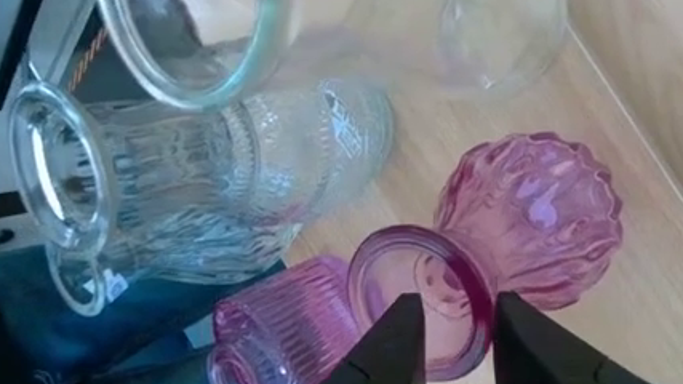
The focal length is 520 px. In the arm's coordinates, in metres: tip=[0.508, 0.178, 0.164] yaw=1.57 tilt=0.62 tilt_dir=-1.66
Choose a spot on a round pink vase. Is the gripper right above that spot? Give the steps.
Round pink vase: at (533, 218)
Going straight down, the gripper lands at: (462, 312)
Gap right in the image ≈ 0.002 m
Gap up in the image ≈ 0.014 m
Image right, in the arm's axes = (cos(yaw), sin(yaw)) = (cos(1.57), sin(1.57)) = (0.001, 1.000)
Image up, in the arm's axes = (-sin(yaw), cos(yaw)) = (-1.000, 0.001)
Move = gap right × image right + gap up × image up = 0.002 × (0.001, 1.000) + 0.014 × (-1.000, 0.001) = (-0.014, 0.002) m
New position = tip + move = (0.508, 0.178) + (-0.014, 0.002) = (0.494, 0.180) m
Distance to move = √((-0.014)² + 0.002²) = 0.014 m
Lined up (within 0.02 m)? 0.014 < 0.02, so yes
